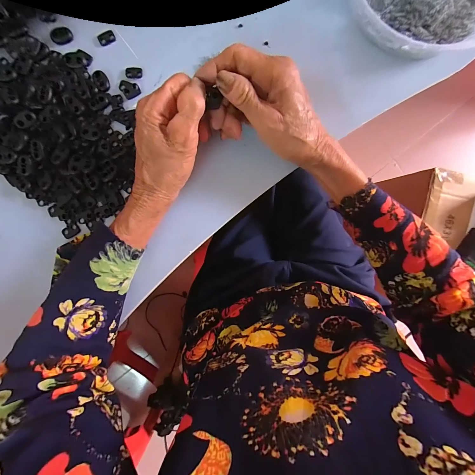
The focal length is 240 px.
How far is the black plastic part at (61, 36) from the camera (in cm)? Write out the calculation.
Edges: (49, 36), (73, 36)
Physical span ≈ 2.5 cm
Apparent span = 73 - 49 = 24 px
Depth = focal length * physical span / apparent span = 240 * 2.5 / 24 = 25.0 cm
